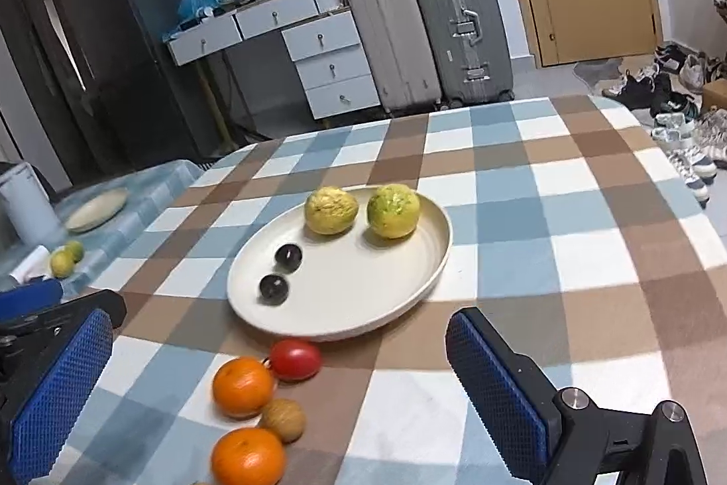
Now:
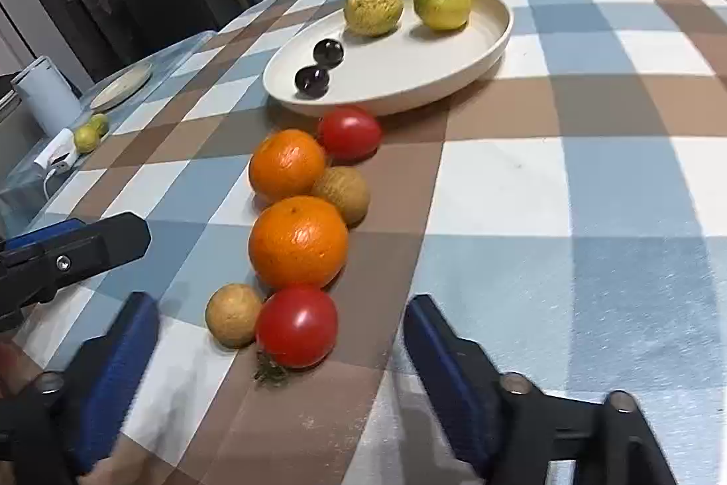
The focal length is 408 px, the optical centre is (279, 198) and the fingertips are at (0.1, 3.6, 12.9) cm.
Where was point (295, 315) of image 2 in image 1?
out of view
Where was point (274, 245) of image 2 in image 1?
[229, 468]
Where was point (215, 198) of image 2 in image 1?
[183, 391]
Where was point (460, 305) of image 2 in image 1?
out of view
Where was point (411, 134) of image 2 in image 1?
[348, 357]
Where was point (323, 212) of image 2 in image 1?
[266, 446]
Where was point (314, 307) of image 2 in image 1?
out of view
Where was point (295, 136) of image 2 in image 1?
[250, 366]
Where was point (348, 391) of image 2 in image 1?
out of view
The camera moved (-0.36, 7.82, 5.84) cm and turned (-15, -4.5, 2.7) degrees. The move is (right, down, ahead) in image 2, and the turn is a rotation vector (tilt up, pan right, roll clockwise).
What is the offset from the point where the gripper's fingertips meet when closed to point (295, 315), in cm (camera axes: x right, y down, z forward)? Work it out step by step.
Match in image 1: out of view, so can't triangulate
Depth ≈ 14.2 cm
Right of the camera = (x − centre x) × depth / focal length = (295 − 279) × 14.2 / 408 = 0.6 cm
Down from the camera = (y − centre y) × depth / focal length = (315 − 198) × 14.2 / 408 = 4.1 cm
Offset = (right, down, depth) − fingertips = (0.6, 4.1, 14.2) − (0.1, 3.6, 12.9) = (0.5, 0.5, 1.3) cm
Between the fingers? maybe
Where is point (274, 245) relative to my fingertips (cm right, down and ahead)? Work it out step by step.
Match in image 1: (229, 468)
Lens distortion: too large to triangulate
Depth ≈ 16.7 cm
Right of the camera = (x − centre x) × depth / focal length = (274 − 279) × 16.7 / 408 = -0.2 cm
Down from the camera = (y − centre y) × depth / focal length = (245 − 198) × 16.7 / 408 = 1.9 cm
Offset = (right, down, depth) − fingertips = (-0.2, 1.9, 16.7) − (0.1, 3.6, 12.9) = (-0.3, -1.7, 3.8) cm
Between the fingers? no
